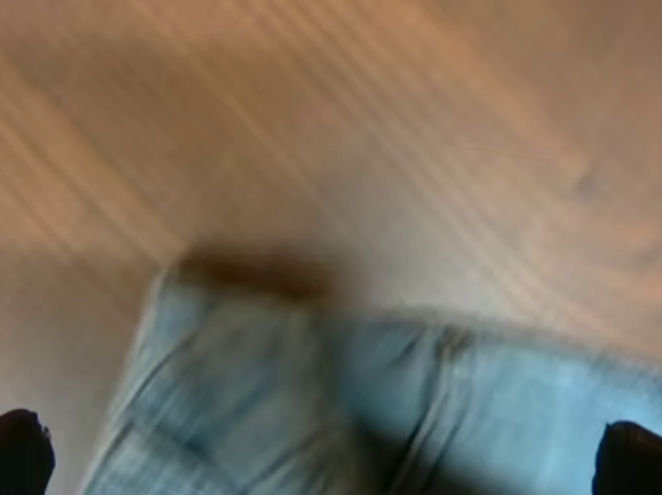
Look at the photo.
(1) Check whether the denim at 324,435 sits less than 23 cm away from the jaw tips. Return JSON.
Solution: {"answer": true}
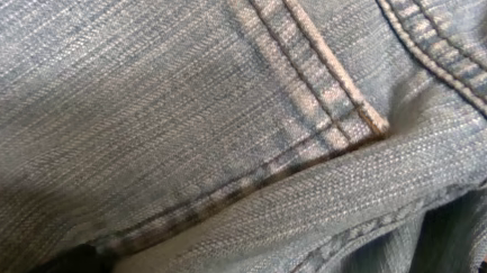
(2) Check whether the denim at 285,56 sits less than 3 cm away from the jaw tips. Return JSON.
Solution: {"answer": false}
